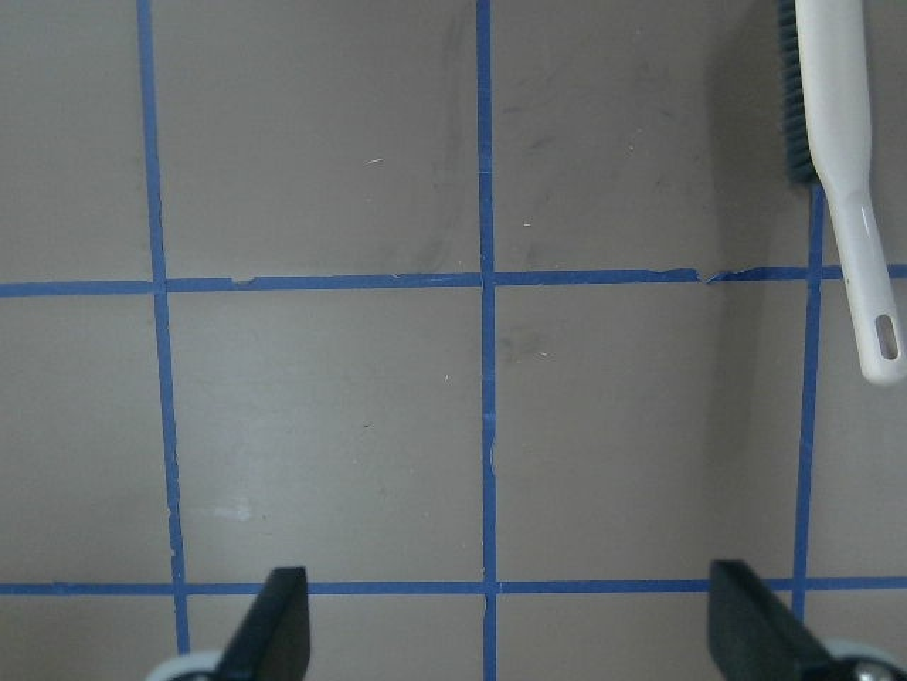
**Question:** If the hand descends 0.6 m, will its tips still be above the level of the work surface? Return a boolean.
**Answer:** False

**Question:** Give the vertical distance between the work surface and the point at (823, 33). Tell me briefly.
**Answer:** Its height is 0.053 m.

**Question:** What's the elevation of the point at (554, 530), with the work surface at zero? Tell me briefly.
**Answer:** Its height is 0.000 m.

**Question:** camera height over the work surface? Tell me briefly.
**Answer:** The camera is at 0.486 m.

